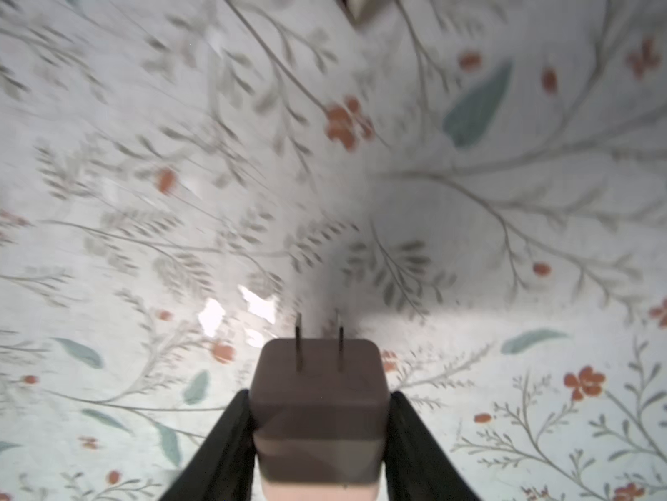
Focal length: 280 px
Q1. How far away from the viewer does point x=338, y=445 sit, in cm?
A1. Looks like 7.8 cm.

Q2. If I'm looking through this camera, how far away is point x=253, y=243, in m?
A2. Close to 0.121 m.

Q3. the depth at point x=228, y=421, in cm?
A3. The depth is 7.9 cm.

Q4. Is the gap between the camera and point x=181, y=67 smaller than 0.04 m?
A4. No

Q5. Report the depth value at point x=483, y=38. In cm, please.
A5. It's 10.0 cm away.

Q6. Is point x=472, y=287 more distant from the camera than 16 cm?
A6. No

